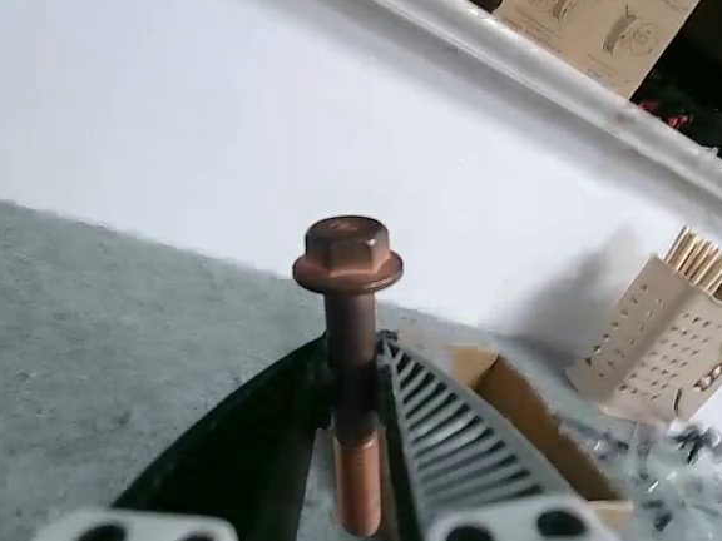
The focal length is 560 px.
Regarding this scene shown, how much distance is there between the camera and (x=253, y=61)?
0.423 meters

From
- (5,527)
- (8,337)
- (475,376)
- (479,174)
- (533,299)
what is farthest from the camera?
(533,299)

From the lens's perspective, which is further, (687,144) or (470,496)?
(687,144)

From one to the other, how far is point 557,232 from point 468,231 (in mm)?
106

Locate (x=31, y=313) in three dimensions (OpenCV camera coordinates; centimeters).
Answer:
(-19.1, 2.5, 32.7)

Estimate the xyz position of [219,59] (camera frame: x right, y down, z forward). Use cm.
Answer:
(-10.3, -15.5, 41.4)

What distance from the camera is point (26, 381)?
0.931 feet

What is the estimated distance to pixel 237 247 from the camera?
1.637ft

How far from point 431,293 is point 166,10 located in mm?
360

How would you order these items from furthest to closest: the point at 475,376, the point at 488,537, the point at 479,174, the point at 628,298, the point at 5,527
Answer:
the point at 628,298
the point at 479,174
the point at 475,376
the point at 5,527
the point at 488,537

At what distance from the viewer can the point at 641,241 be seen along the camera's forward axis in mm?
644

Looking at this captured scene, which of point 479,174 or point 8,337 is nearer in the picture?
point 8,337

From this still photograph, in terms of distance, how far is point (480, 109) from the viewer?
19.62 inches

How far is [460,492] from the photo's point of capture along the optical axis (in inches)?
3.17

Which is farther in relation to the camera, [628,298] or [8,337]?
[628,298]

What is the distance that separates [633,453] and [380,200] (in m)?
0.320

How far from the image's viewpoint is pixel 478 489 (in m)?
0.081

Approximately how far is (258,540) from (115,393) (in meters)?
0.257

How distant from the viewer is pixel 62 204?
0.433 m

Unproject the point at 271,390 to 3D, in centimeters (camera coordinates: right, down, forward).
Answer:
(-1.7, 2.3, 11.0)

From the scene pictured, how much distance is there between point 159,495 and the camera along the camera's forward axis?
0.268 ft

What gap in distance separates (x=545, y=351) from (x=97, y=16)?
56.7 cm

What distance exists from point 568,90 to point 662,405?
1.128 feet
